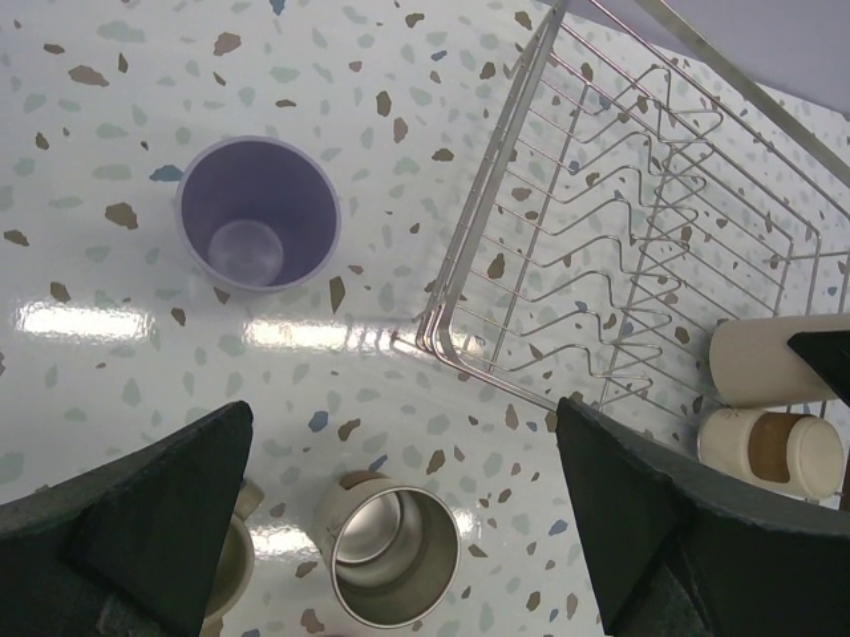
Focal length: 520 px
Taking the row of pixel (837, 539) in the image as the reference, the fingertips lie above it.
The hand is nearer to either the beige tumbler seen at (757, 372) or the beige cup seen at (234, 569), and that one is the beige cup.
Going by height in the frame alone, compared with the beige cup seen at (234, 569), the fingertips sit higher.
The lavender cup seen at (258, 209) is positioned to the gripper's left.
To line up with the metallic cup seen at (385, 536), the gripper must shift left.
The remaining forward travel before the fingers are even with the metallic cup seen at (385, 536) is 5.2 centimetres.
